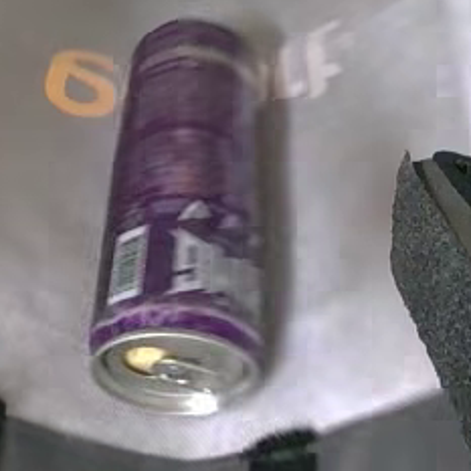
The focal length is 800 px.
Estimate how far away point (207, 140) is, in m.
0.317
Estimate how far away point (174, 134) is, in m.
0.319
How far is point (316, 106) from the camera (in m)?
0.358
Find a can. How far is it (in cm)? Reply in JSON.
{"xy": [174, 340], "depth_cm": 26.3}
